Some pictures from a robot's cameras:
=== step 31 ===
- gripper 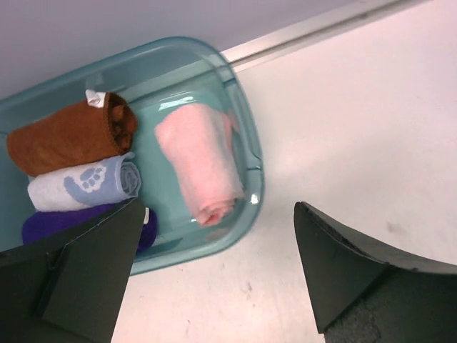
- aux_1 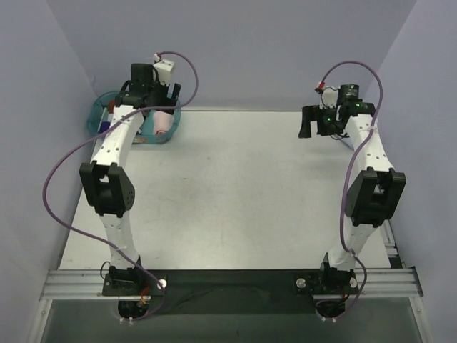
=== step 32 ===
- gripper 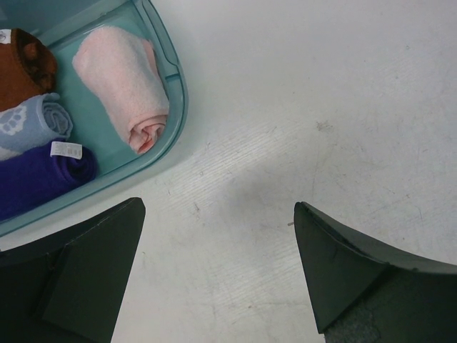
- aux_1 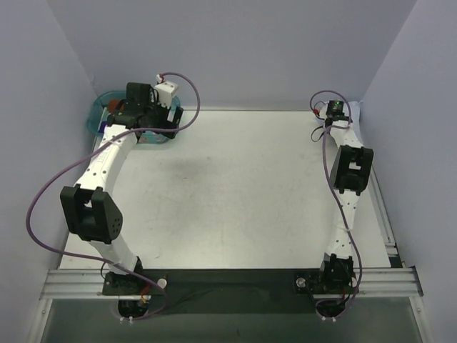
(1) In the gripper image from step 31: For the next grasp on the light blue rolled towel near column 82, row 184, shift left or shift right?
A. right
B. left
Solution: B. left
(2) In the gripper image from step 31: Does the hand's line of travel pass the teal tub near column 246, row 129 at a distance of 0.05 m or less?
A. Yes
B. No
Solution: B. No
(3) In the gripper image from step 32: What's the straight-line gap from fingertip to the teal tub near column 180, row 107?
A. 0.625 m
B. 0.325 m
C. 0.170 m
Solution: C. 0.170 m
